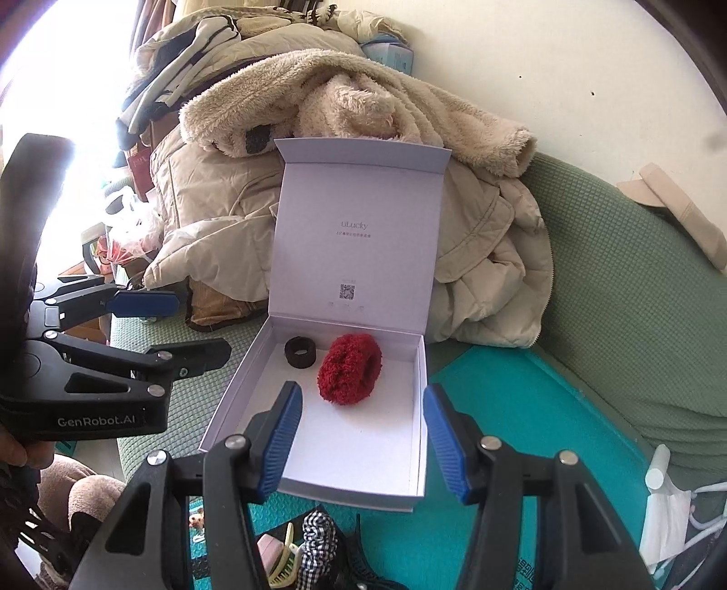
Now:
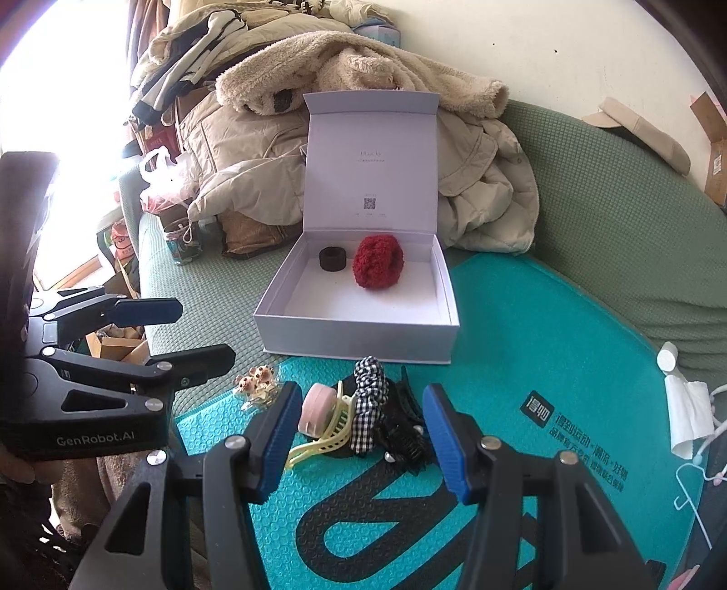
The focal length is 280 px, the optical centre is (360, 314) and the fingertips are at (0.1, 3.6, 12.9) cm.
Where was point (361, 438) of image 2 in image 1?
[305, 587]
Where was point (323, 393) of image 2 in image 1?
[272, 546]
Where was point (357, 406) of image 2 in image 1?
[303, 562]
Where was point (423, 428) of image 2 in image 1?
[367, 586]
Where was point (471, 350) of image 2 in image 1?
[439, 492]
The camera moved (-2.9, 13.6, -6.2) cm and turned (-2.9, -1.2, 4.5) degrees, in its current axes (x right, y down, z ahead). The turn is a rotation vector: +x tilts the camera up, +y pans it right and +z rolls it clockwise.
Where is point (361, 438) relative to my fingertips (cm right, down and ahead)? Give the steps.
In image 1: (305, 587)
Lens distortion: too large to triangulate
Depth by eye ≈ 23.4 cm
Right of the camera ≈ 0.1 cm
Down from the camera ≈ 11.2 cm
From the fingertips = (right, down, depth) − fingertips = (0.1, 11.2, 23.4) − (0.1, 3.6, 12.9) = (0.0, 7.6, 10.5) cm
If I closed now, would that point be between the fingertips? no
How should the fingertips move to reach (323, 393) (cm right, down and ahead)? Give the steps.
In image 1: (272, 546)
Lens distortion: too large to triangulate
Depth by eye ≈ 23.7 cm
Right of the camera ≈ -3.3 cm
Down from the camera ≈ 7.0 cm
From the fingertips = (right, down, depth) − fingertips = (-3.3, 7.0, 23.7) − (0.1, 3.6, 12.9) = (-3.4, 3.4, 10.8) cm
If I closed now, would that point be between the fingertips? no
